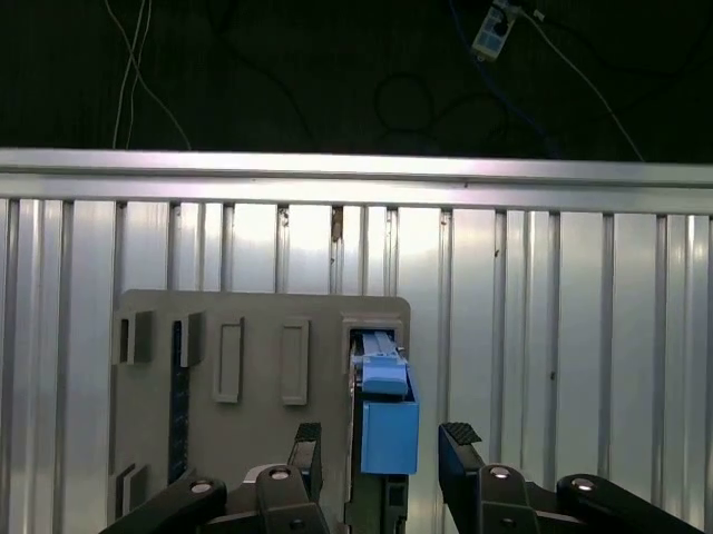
What is the true 3D distance from the disk near <384, 377> to the spot at <84, 96>?
Options: 610 cm | 134 cm | 286 cm
134 cm
From the viewpoint of this shot, is the disk near <384, 377> under 20 cm away?
Options: Yes | No
Yes
Less than 51 cm from the camera: is that where the spot at <84, 96> is?
Options: Yes | No
No
Estimate how far from the lens the spot at <231, 287> is.
Options: 57 cm | 101 cm | 32 cm | 18 cm
32 cm
The spot at <259, 19> and the spot at <707, 411>: which one is nearer to the camera?
Options: the spot at <707, 411> | the spot at <259, 19>
the spot at <707, 411>
Can you tell me whether the spot at <508, 290> or the spot at <30, 121> is closer to the camera?
Options: the spot at <30, 121> | the spot at <508, 290>
the spot at <508, 290>
